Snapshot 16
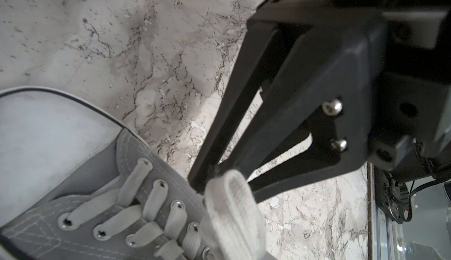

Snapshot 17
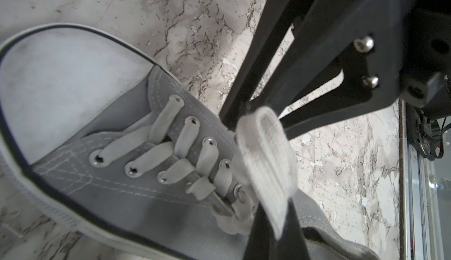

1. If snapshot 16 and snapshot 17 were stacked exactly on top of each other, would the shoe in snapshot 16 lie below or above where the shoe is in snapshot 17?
below
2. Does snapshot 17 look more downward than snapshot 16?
yes
